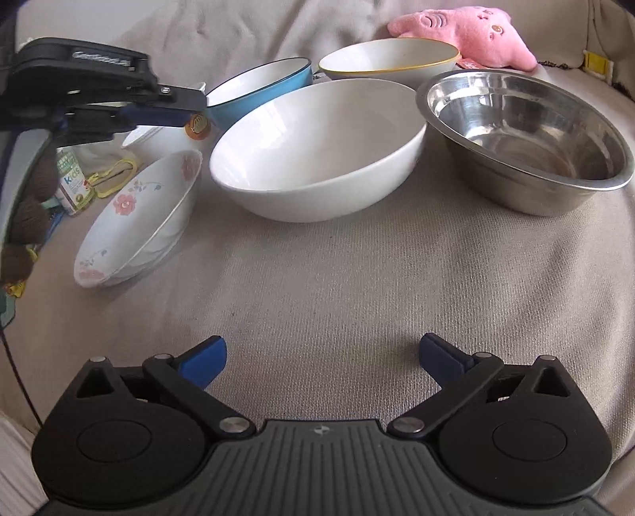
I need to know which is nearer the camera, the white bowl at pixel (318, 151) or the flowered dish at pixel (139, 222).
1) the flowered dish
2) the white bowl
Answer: 2) the white bowl
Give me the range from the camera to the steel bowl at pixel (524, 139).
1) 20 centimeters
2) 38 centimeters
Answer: 1) 20 centimeters
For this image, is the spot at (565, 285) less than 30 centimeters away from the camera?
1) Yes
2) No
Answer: 1) Yes
